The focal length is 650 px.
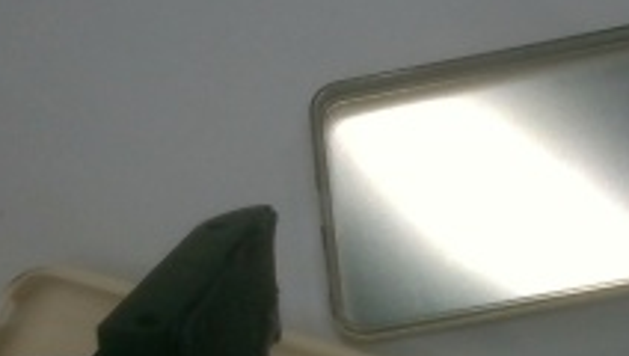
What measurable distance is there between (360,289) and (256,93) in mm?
75

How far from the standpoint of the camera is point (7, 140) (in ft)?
0.76

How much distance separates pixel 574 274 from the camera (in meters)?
0.17

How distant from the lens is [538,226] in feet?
0.58

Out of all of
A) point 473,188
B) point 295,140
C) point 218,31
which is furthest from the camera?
point 218,31

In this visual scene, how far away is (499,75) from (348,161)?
5.5cm

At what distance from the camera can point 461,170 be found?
7.45 inches

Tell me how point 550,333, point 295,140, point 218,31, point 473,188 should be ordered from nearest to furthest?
point 550,333
point 473,188
point 295,140
point 218,31

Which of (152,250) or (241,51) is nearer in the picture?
(152,250)

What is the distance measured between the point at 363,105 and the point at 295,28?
0.04 meters

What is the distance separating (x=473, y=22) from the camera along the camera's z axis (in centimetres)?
20.8

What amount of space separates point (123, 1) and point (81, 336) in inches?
4.64

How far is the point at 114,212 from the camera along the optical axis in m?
0.21

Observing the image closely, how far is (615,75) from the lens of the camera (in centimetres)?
18.8

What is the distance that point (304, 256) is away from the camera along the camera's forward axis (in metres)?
0.19

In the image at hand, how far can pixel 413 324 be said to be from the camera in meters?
0.17

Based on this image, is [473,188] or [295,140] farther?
[295,140]

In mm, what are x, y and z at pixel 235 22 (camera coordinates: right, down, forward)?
(-26, -53, 230)

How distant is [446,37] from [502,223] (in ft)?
0.22

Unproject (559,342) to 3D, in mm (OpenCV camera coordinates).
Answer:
(65, 44, 164)

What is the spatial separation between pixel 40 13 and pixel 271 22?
0.09m

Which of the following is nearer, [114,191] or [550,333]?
[550,333]

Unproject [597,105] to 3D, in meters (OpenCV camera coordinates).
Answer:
(0.086, -0.022, 0.186)
